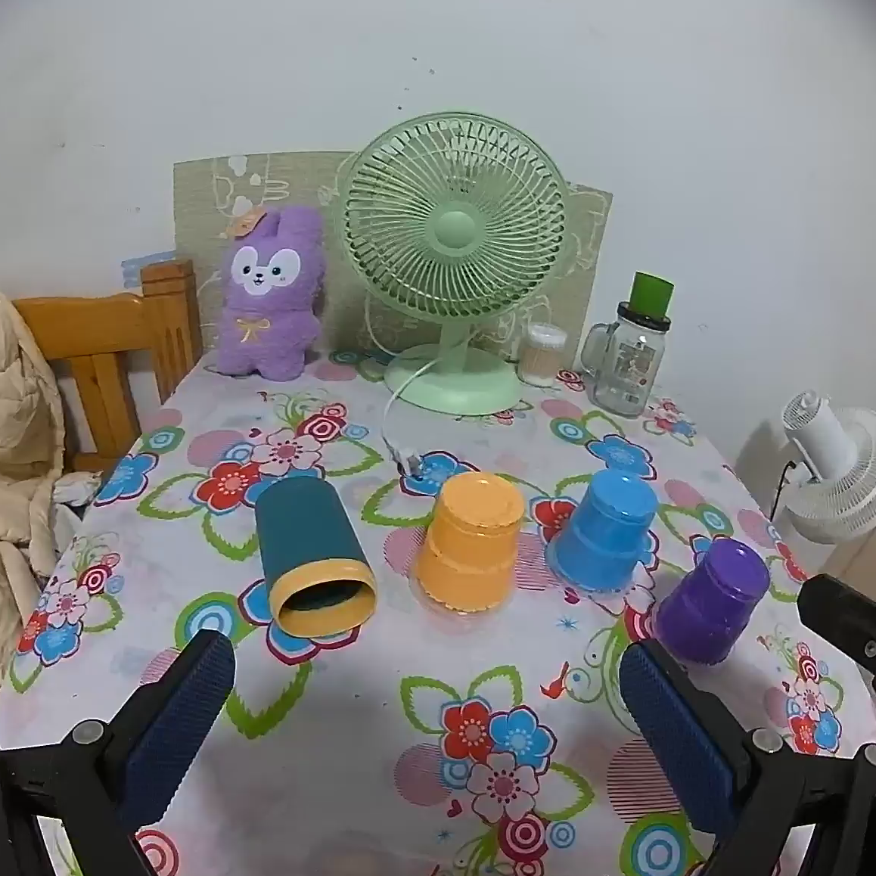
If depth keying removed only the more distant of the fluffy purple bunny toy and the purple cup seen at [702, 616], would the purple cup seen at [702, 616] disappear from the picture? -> no
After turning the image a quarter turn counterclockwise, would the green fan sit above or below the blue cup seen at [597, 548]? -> below
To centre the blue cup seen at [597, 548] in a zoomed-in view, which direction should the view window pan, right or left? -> right
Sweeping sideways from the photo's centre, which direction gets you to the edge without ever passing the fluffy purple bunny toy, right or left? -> right
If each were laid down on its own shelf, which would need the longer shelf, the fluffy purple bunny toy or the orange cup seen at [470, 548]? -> the fluffy purple bunny toy
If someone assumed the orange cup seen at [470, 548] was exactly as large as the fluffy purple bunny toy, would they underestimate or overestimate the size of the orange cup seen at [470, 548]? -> overestimate
